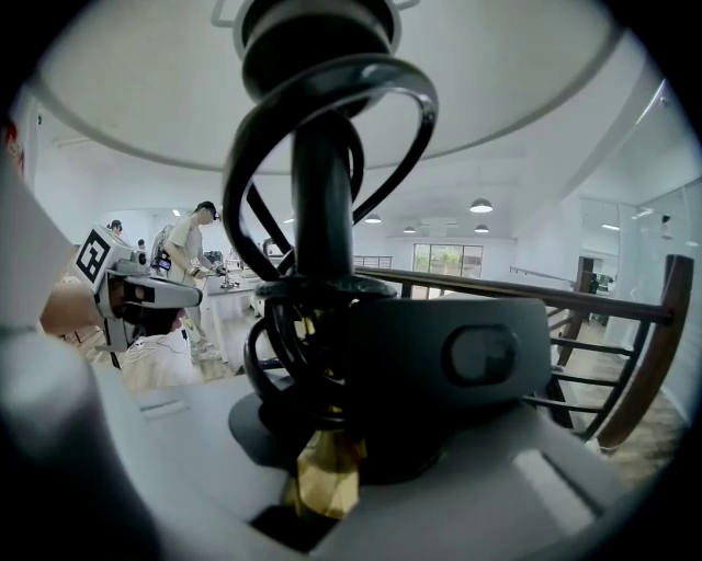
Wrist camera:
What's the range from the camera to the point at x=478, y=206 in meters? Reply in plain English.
Along the camera's viewing axis, the point at x=478, y=206 is 2.82 meters out.
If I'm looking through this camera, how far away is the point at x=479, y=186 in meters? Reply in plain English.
The camera sees the point at x=479, y=186 at a depth of 3.48 meters.
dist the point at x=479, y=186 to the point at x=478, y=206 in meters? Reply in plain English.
The vector from the point at x=479, y=186 to the point at x=478, y=206 has a length of 1.42 meters.
